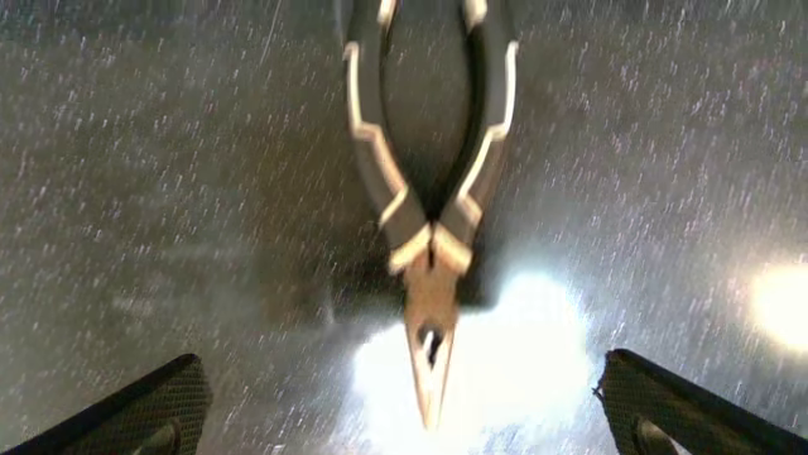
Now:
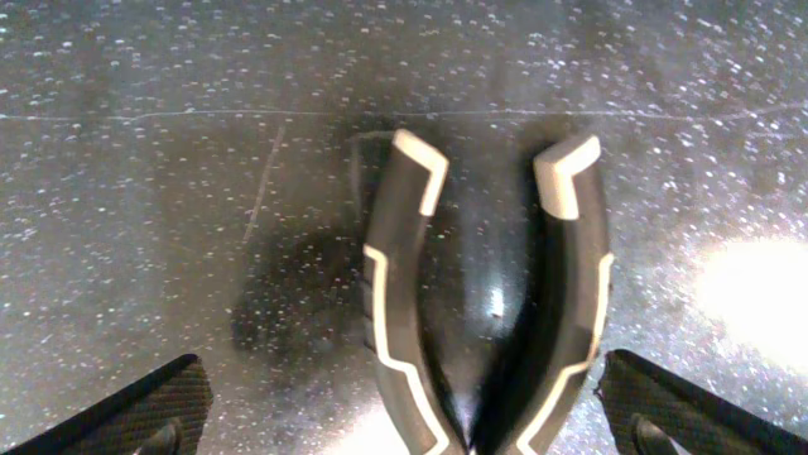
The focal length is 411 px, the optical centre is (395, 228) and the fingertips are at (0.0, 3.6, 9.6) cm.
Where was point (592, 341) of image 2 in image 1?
[507, 110]
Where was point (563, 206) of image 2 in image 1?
[477, 8]
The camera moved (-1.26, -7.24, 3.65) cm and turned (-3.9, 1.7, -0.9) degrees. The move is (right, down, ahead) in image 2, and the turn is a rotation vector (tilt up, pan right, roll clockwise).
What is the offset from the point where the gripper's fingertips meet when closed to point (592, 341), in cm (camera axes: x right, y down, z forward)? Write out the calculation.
In image 1: (507, 110)
Lens distortion: small
Corrected for the turn = (507, 110) rotated by (3.9, -1.7, 0.9) degrees = (498, 82)
Shift in y = 82 − 341 = -259 px
Pixels from centre = 82 − 228 = -146 px
Depth = (focal length × move down − pixels from centre × move ahead) ÷ shift = (411 × (-7.24) − (-146) × 3.65) ÷ (-259) = (-2975.64 − (-532.9)) ÷ (-259) = -2442.74 ÷ (-259) = 9.4 cm
Right of the camera = (x − centre x) × depth ÷ focal length = (592 − 395) × 9.4 ÷ 411 = 4.5 cm
Down from the camera = (y − centre y) × depth ÷ focal length = (341 − 228) × 9.4 ÷ 411 = 2.6 cm
From the fingertips = (right, down, depth) − fingertips = (4.5, 2.6, 9.4) − (0.0, 3.6, 9.6) = (4.5, -1.0, -0.2) cm
Between the fingers? maybe
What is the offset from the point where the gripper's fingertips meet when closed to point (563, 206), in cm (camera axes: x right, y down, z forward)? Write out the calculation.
In image 1: (477, 8)
Lens distortion: small
Corrected for the turn = (477, 8) rotated by (3.9, -1.7, 0.9) degrees = (471, -27)
Shift in y = -27 − 206 = -233 px
Pixels from centre = -27 − 228 = -255 px
Depth = (focal length × move down − pixels from centre × move ahead) ÷ shift = (411 × (-7.24) − (-255) × 3.65) ÷ (-233) = (-2975.64 − (-930.75)) ÷ (-233) = -2044.89 ÷ (-233) = 8.8 cm
Right of the camera = (x − centre x) × depth ÷ focal length = (563 − 395) × 8.8 ÷ 411 = 3.6 cm
Down from the camera = (y − centre y) × depth ÷ focal length = (206 − 228) × 8.8 ÷ 411 = -0.5 cm
From the fingertips = (right, down, depth) − fingertips = (3.6, -0.5, 8.8) − (0.0, 3.6, 9.6) = (3.6, -4.1, -0.8) cm
Between the fingers? no
